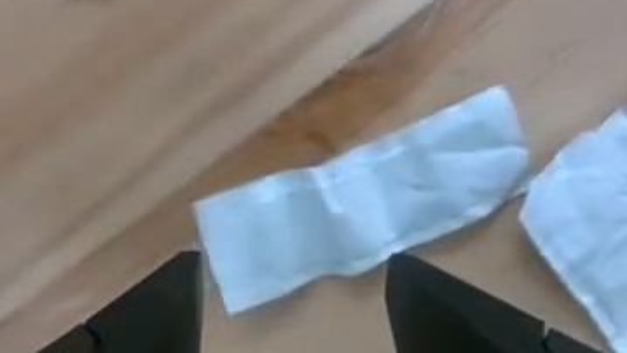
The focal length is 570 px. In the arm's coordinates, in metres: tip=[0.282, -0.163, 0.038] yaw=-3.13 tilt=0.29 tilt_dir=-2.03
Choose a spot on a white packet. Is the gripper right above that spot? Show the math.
White packet: at (364, 196)
Going straight down, the gripper lands at: (266, 249)
Error right in the picture ≈ 0.024 m
Error up in the picture ≈ 0.014 m
Picture right, in the arm's axes = (cos(yaw), sin(yaw)) = (cos(-3.13), sin(-3.13)) = (-1.000, -0.012)
Picture up, in the arm's axes = (-sin(yaw), cos(yaw)) = (0.012, -1.000)
Move = error right · picture right + error up · picture up = 0.024 · (-1.000, -0.012) + 0.014 · (0.012, -1.000) = (-0.024, -0.014) m
New position = tip + move = (0.282, -0.163) + (-0.024, -0.014) = (0.258, -0.177) m
Length of the move = √((-0.024)² + (-0.014)²) = 0.028 m
Lined up (within 0.02 m)? 0.028 ≥ 0.02, so no
